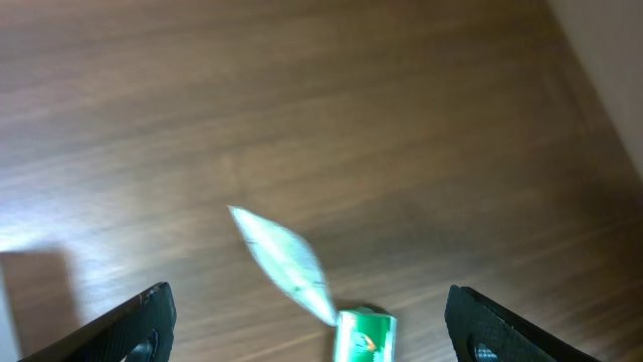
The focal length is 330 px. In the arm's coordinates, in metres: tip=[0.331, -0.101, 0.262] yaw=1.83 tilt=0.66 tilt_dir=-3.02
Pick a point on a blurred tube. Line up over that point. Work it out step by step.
Blurred tube: pixel (286, 263)
Going straight down, the gripper lands at: (294, 267)
Offset right in the image ≈ -0.008 m
Offset up in the image ≈ 0.004 m
Image right, in the arm's axes = (cos(yaw), sin(yaw)) = (cos(1.83), sin(1.83)) = (-0.256, 0.967)
Image up, in the arm's axes = (-sin(yaw), cos(yaw)) = (-0.967, -0.256)
Move = offset right × image right + offset up × image up = -0.008 × (-0.256, 0.967) + 0.004 × (-0.967, -0.256) = (-0.002, -0.009) m
Goal = tip + move = (0.331, -0.101) + (-0.002, -0.009) = (0.329, -0.110) m
Distance to move = √((-0.002)² + (-0.009)²) = 0.009 m
Lined up before moving (within 0.02 m)? 0.009 < 0.02, so yes
